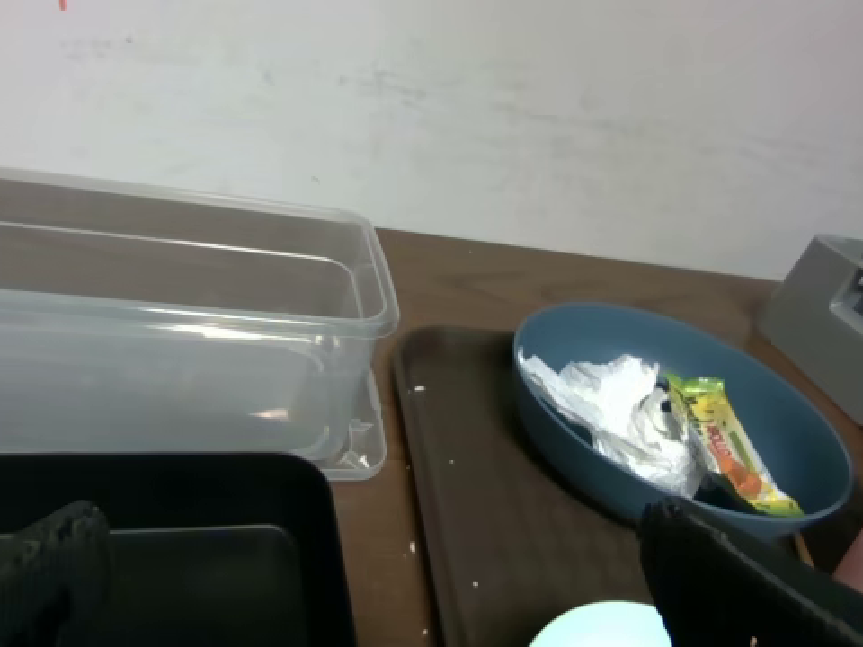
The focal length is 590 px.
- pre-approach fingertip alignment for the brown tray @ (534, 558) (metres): right: 0.08 / down: 0.16
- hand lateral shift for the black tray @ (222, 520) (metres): left: 0.07
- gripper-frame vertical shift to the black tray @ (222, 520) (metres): down: 0.13
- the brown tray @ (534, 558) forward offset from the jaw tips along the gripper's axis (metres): 0.14
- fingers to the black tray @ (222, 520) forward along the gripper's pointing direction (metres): 0.14
